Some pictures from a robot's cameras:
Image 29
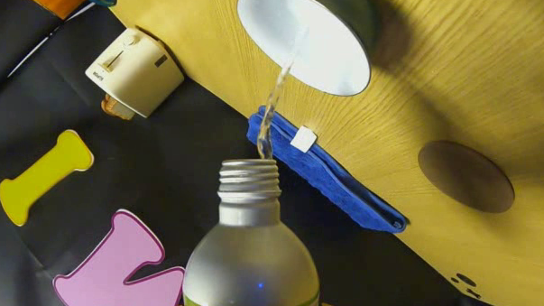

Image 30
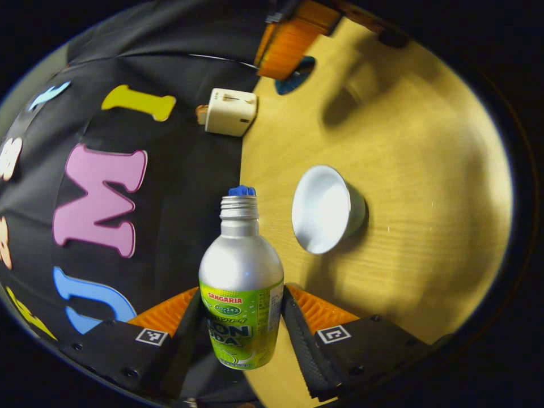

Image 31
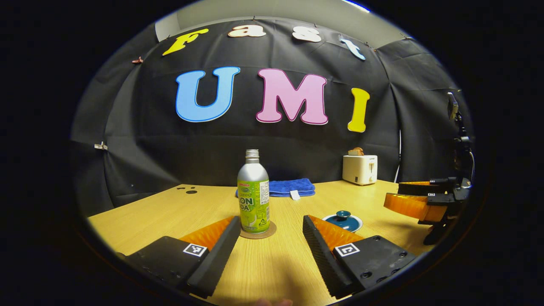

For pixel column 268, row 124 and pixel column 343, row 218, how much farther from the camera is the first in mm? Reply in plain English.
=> Just about 391 millimeters.
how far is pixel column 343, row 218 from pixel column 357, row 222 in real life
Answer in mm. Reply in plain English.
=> About 30 millimeters, straight-line.
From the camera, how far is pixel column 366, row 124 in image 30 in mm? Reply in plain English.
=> Maybe 142 millimeters.
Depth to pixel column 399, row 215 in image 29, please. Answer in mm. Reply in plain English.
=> Roughly 399 millimeters from the viewpoint.
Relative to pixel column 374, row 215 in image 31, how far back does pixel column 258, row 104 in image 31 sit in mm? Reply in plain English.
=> 304 millimeters behind.
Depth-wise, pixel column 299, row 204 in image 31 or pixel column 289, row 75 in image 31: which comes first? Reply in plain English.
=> Pixel column 299, row 204 in image 31 is the nearer one.
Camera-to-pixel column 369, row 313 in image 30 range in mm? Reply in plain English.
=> That's 105 millimeters.
